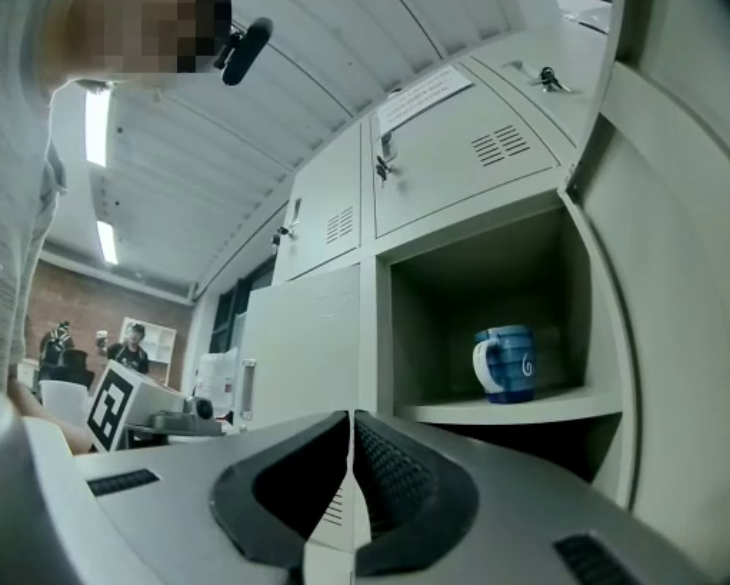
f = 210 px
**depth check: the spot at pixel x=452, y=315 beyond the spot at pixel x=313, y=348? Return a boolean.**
True

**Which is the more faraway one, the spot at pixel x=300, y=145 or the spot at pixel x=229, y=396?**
The spot at pixel x=300, y=145.

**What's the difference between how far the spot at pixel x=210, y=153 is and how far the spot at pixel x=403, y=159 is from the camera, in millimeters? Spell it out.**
One thousand seventy-five millimetres.

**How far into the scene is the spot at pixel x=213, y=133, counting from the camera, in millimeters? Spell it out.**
One thousand two hundred sixty-four millimetres.

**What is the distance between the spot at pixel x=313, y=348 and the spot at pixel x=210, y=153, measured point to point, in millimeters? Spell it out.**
Two thousand one hundred four millimetres.

